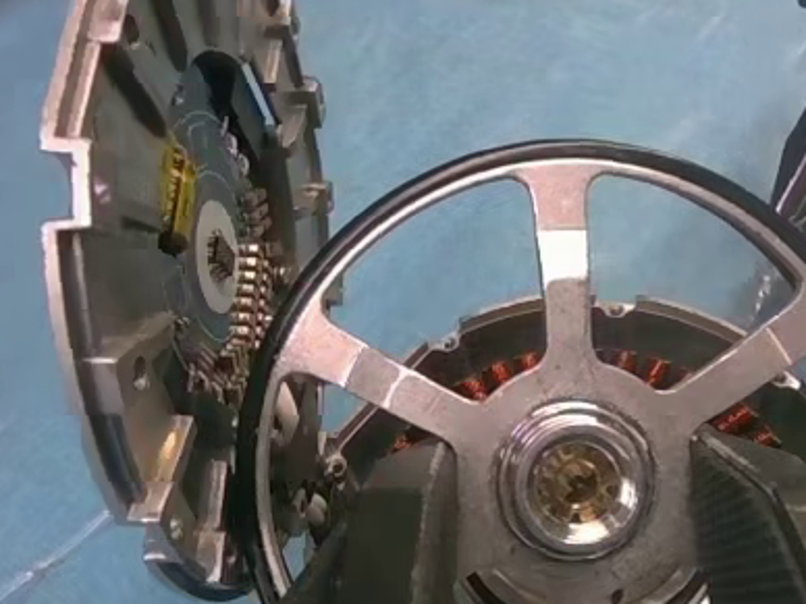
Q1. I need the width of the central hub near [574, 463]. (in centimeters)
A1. 1.8cm

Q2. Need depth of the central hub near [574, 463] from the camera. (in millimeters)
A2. 97mm

